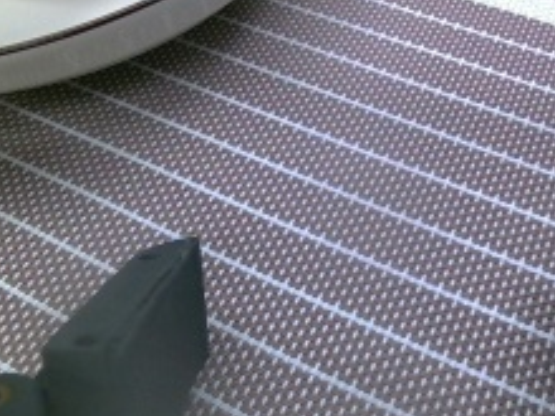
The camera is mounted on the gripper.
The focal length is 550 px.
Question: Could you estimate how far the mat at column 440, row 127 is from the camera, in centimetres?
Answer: ~12.9cm

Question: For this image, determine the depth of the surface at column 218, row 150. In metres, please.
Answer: ~0.132m

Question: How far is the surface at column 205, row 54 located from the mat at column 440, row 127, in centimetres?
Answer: ~6.5cm

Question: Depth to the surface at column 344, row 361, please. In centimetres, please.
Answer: ~10.1cm

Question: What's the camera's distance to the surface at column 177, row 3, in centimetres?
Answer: ~11.7cm

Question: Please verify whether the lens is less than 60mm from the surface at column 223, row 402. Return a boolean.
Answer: false

